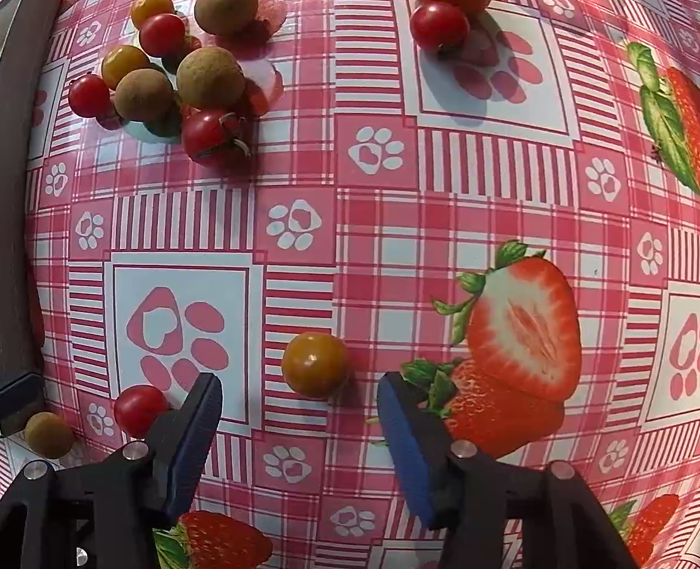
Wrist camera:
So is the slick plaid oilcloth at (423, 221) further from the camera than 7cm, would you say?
Yes.
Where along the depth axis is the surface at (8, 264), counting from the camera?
About 12.0cm.
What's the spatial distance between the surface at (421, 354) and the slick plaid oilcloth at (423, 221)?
About 4.6cm.
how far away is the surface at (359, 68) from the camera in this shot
About 11.8cm.
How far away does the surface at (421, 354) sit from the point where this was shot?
About 12.3cm.
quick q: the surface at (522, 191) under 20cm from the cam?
Yes.
